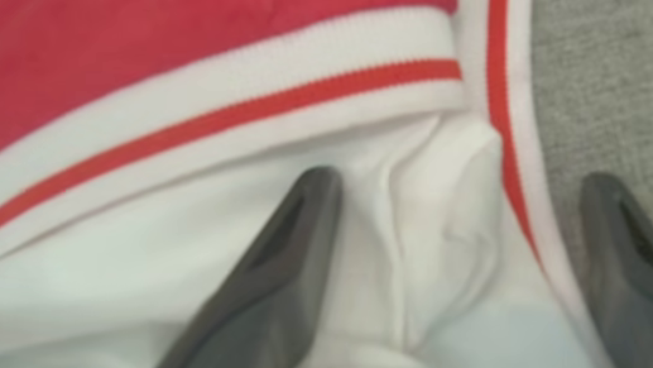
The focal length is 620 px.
What distance separates pixel (183, 263) from the camera (m)? 0.109 metres
Looking at this photo, what's the depth of pixel (633, 0) (m)? 0.095 metres
Please compute the straight-line distance between pixel (633, 0) and pixel (299, 42). [m] 0.056 metres
How far does pixel (354, 146) lie from the point of view of this shot (m)? 0.100 metres
